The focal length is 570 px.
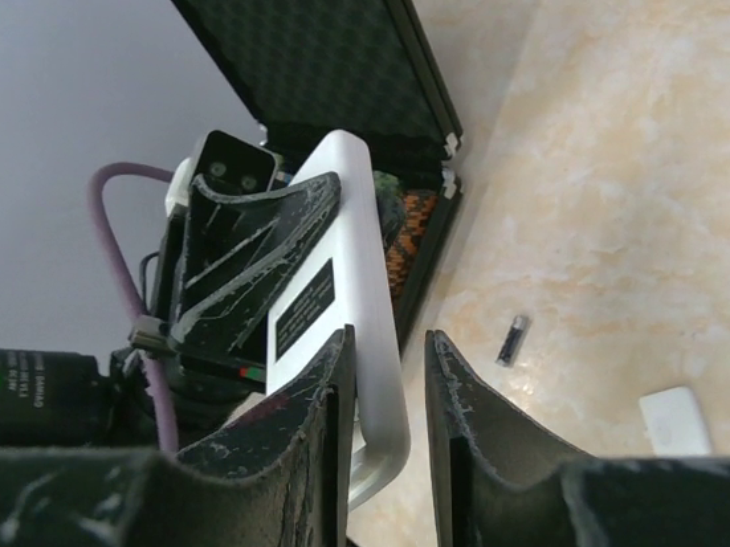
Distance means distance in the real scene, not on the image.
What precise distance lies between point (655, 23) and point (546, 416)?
1.111 feet

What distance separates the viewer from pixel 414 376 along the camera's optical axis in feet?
1.665

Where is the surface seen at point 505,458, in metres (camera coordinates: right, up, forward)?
(0.018, -0.023, 0.071)

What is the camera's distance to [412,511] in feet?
1.579

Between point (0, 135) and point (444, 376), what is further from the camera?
point (0, 135)

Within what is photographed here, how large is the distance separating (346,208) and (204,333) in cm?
6.9

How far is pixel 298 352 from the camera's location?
17.1cm

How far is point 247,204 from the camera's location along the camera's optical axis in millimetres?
229

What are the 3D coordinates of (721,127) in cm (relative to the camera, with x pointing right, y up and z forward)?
(26.5, 10.8, 40.3)

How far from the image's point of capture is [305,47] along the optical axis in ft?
1.758

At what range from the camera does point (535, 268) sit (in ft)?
1.538

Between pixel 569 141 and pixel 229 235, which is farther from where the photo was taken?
pixel 569 141

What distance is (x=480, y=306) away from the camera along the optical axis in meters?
0.493

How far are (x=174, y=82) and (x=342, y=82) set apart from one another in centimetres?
25.9

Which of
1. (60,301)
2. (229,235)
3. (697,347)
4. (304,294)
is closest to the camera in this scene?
(304,294)

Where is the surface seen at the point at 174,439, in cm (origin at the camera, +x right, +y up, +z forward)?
(-8.6, -7.5, 26.8)

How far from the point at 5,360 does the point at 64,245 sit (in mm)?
447

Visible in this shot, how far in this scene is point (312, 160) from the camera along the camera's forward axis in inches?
8.61

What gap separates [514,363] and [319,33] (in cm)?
33.0

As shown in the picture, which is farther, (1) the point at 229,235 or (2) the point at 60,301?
(2) the point at 60,301

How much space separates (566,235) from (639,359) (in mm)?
116

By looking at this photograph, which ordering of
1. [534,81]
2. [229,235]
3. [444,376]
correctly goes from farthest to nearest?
[534,81]
[229,235]
[444,376]

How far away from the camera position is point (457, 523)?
85 mm
